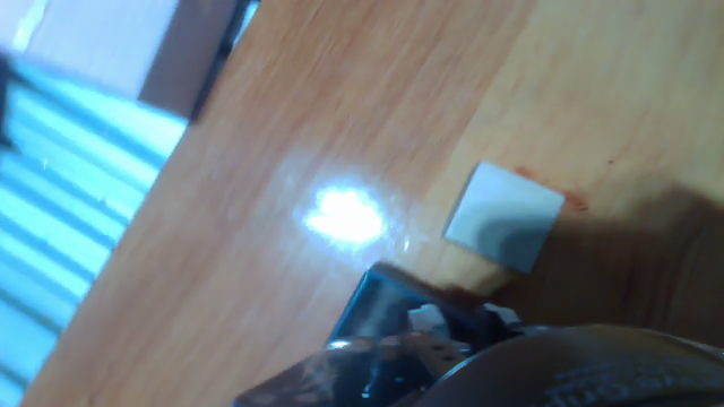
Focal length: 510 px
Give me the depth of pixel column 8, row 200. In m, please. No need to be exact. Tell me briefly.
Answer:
0.36 m from the camera.
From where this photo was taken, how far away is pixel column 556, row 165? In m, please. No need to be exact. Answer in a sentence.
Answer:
It's roughly 0.33 m from the lens.
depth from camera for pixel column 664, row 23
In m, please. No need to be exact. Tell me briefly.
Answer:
Close to 0.33 m.
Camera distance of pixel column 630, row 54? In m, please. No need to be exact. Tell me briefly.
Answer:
0.33 m from the camera.
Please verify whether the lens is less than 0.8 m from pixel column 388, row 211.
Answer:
yes
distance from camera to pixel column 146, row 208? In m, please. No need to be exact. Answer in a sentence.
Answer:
That's 0.35 m.
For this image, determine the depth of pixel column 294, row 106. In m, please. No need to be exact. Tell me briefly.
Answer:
Around 0.35 m.
